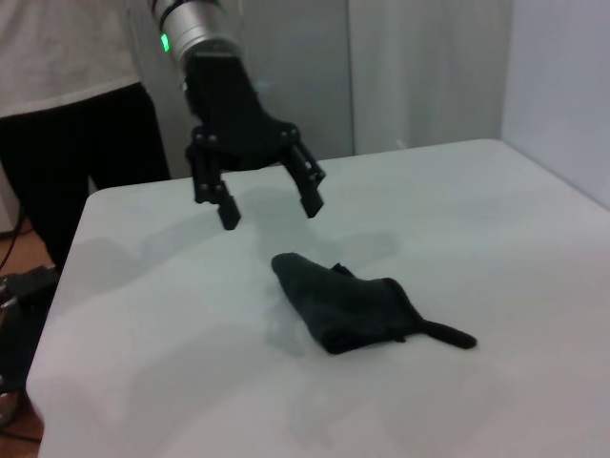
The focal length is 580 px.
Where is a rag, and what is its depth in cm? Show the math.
Position in the image: (356, 305)
Endpoints: (285, 294), (472, 347)
Size in the image = √((472 − 285)² + (347 − 294)²) = 194 px
Real size ≈ 16.3 cm
Depth = focal length × real size ÷ size in the image = 580 × 16.3 ÷ 194 = 48.7 cm
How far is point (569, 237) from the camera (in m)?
0.595
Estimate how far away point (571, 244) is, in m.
0.582
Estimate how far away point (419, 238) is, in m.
0.606
